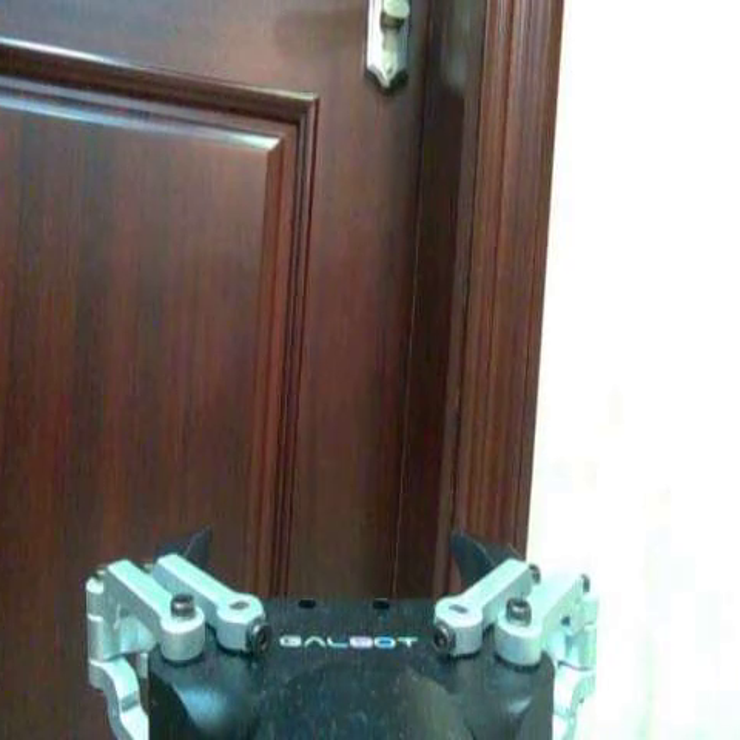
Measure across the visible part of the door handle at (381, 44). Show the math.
Physical size ≈ 4.3 cm
Endpoints: (365, 44), (407, 46)
Size in pixels = √((407 - 365)² + (46 - 44)²) = 42 px
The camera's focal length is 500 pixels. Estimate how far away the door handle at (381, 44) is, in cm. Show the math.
Depth = focal length × physical size / size in pixels = 500 × 4.3 / 42 = 51.2 cm
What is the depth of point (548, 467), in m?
0.459
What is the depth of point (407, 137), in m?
0.532
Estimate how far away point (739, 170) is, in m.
0.483
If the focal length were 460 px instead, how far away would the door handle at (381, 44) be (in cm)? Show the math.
Depth = focal length × physical size / size in pixels = 460 × 4.3 / 42 = 47.1 cm
